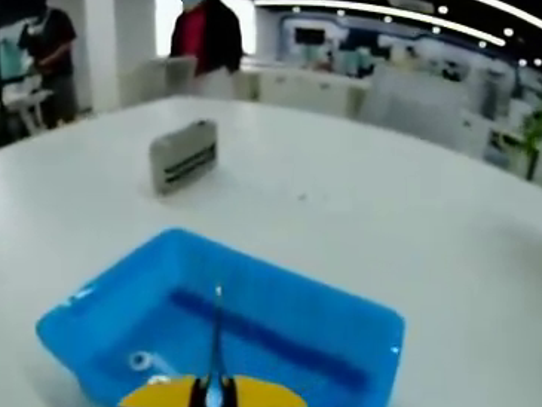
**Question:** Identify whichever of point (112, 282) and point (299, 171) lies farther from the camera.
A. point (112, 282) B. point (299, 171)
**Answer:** B

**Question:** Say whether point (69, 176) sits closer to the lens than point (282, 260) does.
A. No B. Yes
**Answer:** A

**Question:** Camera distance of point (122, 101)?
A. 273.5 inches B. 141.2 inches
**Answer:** B

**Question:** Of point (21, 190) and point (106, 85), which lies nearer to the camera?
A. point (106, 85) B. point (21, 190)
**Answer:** B

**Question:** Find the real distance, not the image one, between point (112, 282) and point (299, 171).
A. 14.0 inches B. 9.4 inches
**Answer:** A

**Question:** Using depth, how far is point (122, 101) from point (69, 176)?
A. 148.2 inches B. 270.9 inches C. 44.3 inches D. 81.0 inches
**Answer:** A

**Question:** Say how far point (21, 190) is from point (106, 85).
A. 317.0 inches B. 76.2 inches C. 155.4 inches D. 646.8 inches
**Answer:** C

